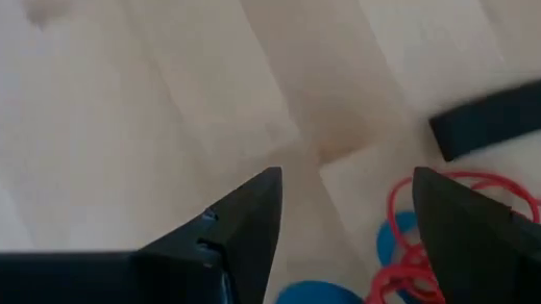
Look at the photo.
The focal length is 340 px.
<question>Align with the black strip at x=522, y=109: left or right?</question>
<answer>right</answer>
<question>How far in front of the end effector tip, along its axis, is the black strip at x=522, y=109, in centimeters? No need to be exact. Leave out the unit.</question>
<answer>4</answer>
